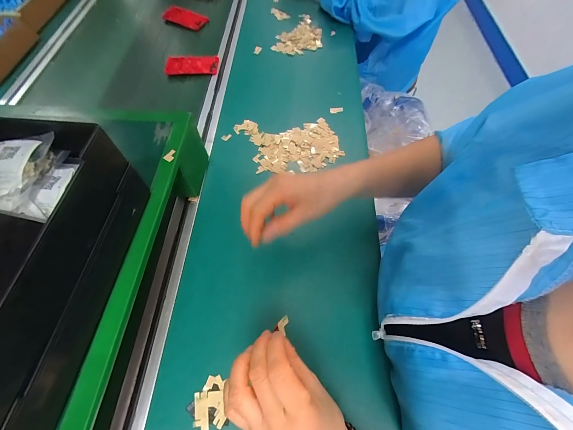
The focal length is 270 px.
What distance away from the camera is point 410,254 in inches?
11.06

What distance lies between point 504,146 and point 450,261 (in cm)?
10.4

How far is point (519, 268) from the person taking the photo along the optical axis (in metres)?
0.168

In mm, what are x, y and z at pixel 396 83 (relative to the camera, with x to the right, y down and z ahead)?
(389, -465, 942)

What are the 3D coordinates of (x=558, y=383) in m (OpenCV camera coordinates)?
(0.162, 0.100, 0.158)

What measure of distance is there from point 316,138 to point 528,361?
1.429 ft

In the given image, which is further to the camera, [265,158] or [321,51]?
[321,51]

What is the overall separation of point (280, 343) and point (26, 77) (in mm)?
832

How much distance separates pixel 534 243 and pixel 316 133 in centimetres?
41.2

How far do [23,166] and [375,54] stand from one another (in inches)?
34.46

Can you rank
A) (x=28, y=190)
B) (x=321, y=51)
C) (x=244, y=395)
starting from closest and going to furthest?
(x=244, y=395), (x=28, y=190), (x=321, y=51)

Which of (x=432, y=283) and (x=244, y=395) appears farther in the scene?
(x=432, y=283)

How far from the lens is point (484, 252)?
0.214m

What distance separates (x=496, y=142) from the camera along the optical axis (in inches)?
8.50

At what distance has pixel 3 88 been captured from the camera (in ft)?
1.990

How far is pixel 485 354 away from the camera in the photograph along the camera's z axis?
190mm

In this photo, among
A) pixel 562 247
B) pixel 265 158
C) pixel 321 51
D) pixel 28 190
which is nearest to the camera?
pixel 562 247

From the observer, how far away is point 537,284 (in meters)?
0.170

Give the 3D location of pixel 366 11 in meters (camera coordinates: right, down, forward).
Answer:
(0.200, -0.509, 0.665)

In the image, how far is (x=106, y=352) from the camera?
260 mm

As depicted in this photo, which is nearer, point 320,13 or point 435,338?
point 435,338

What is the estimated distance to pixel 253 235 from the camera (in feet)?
0.961

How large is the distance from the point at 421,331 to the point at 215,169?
16.13 inches
